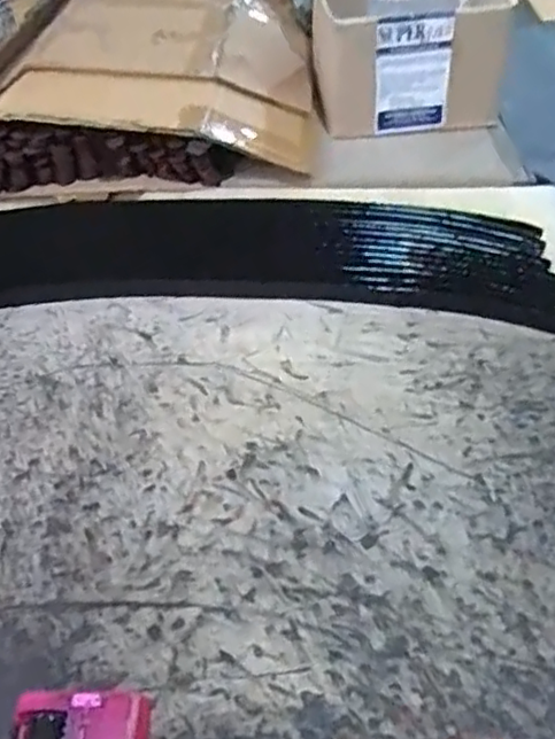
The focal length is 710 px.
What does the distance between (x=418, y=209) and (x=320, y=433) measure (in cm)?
50.9

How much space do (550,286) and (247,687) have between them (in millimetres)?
703

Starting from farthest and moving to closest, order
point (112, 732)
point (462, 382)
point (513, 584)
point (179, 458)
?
point (462, 382)
point (179, 458)
point (513, 584)
point (112, 732)

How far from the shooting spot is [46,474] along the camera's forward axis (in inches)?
32.67

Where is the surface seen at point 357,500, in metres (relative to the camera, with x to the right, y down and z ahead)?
(0.089, 0.145, 0.807)

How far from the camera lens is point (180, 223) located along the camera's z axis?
45.51 inches

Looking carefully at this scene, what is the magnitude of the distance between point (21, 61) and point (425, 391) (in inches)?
46.83

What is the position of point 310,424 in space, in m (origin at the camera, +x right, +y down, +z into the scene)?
(0.040, 0.065, 0.876)

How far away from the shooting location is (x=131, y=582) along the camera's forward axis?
29.17 inches

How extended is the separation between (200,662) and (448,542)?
0.28 metres

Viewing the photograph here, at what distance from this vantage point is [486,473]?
0.84 metres

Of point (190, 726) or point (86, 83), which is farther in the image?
point (86, 83)

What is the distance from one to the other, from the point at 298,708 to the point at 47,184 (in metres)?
0.96

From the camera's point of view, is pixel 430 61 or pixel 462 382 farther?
pixel 430 61

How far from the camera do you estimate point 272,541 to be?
0.77 meters

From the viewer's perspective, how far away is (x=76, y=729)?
611 mm

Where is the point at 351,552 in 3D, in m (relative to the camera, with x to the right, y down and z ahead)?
(0.077, 0.191, 0.765)

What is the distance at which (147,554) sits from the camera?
759 millimetres

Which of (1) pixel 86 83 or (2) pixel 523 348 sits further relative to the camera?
(1) pixel 86 83

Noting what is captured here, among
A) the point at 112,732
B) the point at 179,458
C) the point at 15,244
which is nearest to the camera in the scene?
the point at 112,732

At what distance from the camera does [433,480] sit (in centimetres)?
82.6

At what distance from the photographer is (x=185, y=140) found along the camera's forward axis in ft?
3.96

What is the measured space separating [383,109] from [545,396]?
2.396 feet
